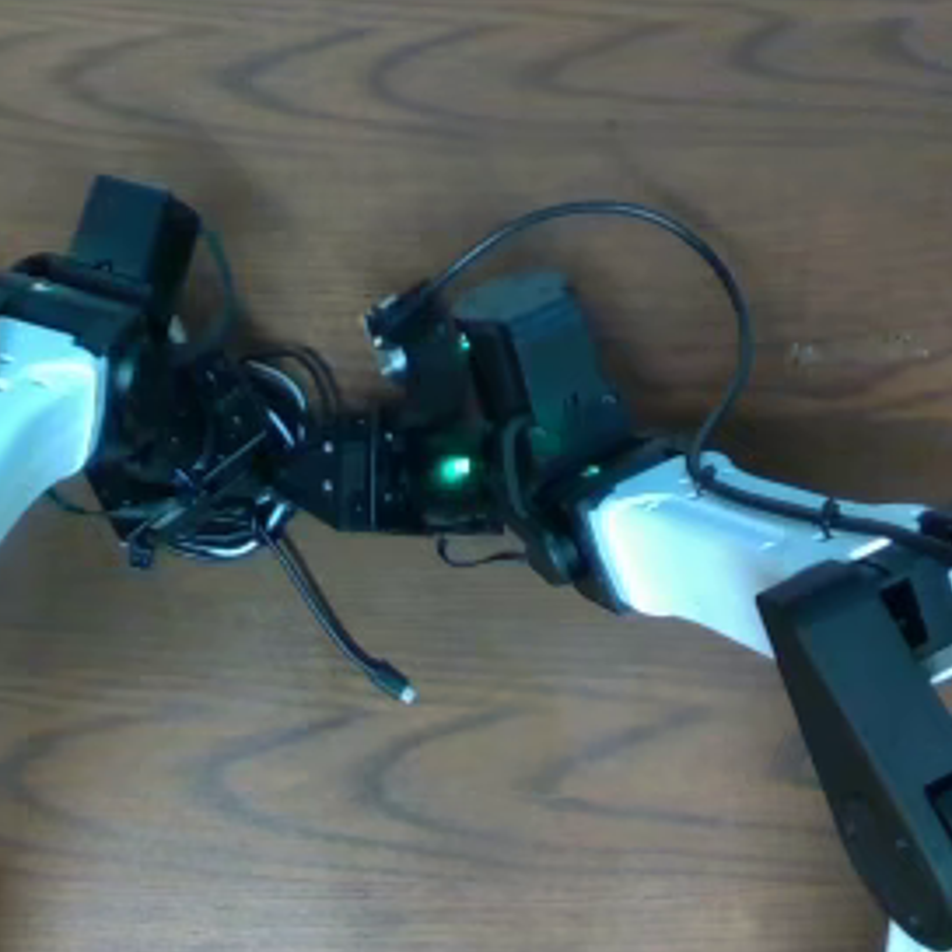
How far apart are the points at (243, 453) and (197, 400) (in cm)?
3.6
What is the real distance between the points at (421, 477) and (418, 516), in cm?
2.5
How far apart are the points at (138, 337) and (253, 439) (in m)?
0.14
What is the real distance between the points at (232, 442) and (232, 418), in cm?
1.3
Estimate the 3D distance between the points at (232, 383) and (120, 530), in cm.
9.7
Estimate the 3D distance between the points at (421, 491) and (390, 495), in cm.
1.7
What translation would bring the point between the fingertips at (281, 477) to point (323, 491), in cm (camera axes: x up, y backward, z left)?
-0.8, 0.2, -2.4
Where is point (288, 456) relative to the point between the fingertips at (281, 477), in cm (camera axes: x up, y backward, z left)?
1.1, 2.8, -0.3
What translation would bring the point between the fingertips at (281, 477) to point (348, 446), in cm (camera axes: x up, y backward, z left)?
1.5, 7.4, -3.4
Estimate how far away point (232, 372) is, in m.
0.83
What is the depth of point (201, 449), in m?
0.81
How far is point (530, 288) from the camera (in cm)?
76.8
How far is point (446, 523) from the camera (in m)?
0.84
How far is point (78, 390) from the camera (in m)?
0.63
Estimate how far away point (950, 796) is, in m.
0.49
